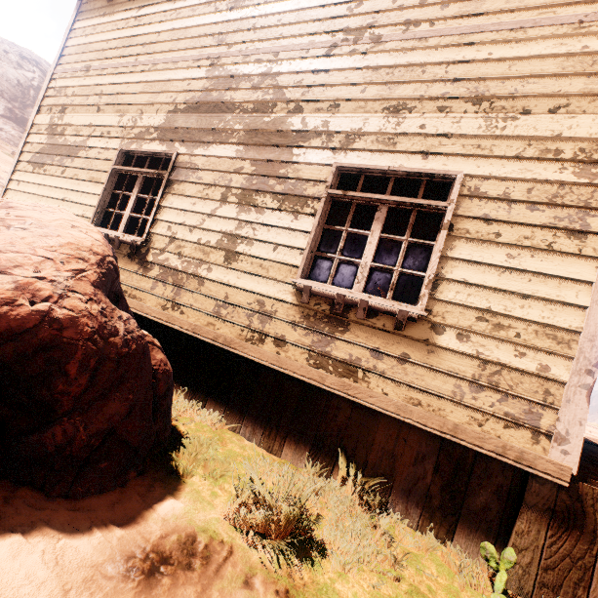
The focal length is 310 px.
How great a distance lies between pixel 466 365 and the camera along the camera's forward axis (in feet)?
9.10

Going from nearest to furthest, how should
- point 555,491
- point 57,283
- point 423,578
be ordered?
point 57,283
point 423,578
point 555,491

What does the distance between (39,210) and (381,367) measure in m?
3.31

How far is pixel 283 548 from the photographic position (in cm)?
190

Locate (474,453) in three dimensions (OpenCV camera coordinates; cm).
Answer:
(154, 135, 272)

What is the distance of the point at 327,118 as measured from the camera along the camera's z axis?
3.86 metres

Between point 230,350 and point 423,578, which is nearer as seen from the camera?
point 423,578

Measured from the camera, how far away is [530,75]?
3.04 meters

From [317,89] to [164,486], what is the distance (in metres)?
4.60

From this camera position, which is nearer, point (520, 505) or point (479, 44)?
point (520, 505)

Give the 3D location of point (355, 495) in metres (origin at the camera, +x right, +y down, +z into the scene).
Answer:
(0.52, 1.80, 2.84)

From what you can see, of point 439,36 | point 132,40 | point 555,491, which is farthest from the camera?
point 132,40

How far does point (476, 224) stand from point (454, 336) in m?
1.09

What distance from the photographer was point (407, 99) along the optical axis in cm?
351

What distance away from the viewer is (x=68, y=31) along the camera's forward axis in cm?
693

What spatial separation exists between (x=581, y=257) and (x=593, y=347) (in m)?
0.76

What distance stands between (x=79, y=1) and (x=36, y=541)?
400 inches

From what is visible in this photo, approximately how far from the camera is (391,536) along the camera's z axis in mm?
2510

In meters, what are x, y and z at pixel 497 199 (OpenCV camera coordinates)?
(1.88, -0.94, 2.94)

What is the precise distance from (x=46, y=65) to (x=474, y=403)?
59752 mm

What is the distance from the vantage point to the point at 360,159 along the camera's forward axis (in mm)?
3582

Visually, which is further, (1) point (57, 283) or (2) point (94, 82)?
(2) point (94, 82)

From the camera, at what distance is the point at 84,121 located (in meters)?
6.01
